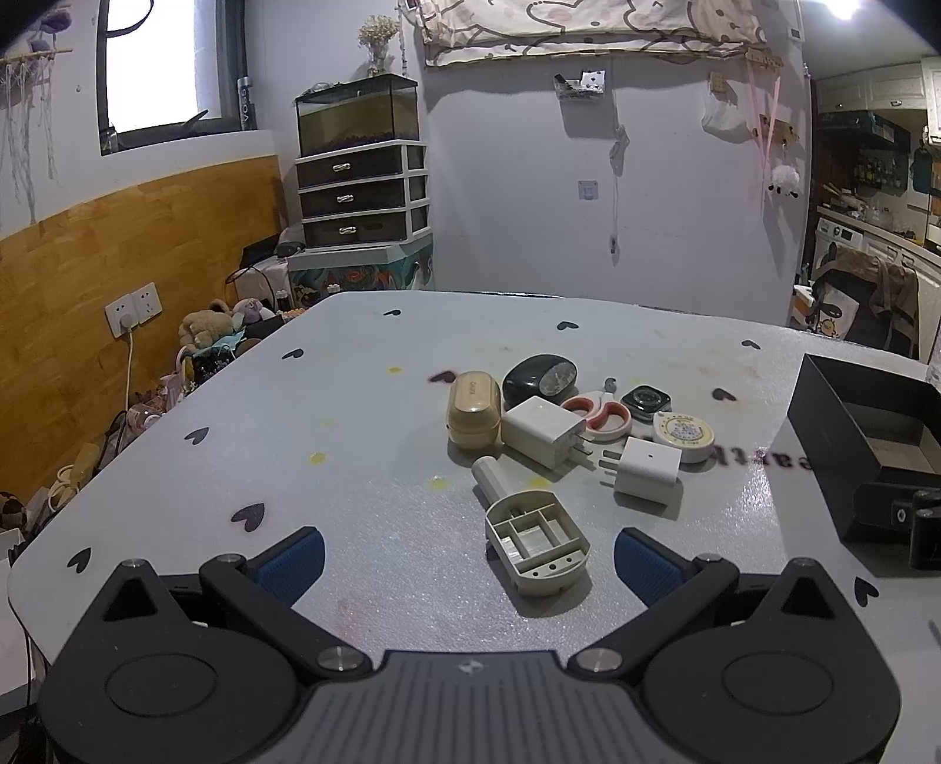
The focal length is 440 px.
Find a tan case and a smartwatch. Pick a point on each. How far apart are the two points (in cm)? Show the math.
Tan case: at (473, 408), depth ≈ 32.1 cm
Smartwatch: at (644, 403), depth ≈ 36.0 cm
Offset in the image plane ≈ 15.0 cm
Depth offset = 36.0 - 32.1 = 3.9 cm
Straight-line distance = sqrt(offset in the image plane^2 + depth offset^2) = sqrt(15.0^2 + 3.9^2) = 15.5 cm
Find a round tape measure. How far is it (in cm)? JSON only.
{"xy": [684, 432], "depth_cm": 31.3}
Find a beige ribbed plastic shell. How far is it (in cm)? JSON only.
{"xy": [537, 542], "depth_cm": 24.7}
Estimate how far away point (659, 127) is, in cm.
87.6
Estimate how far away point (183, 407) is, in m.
0.430
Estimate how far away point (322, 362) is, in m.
0.492
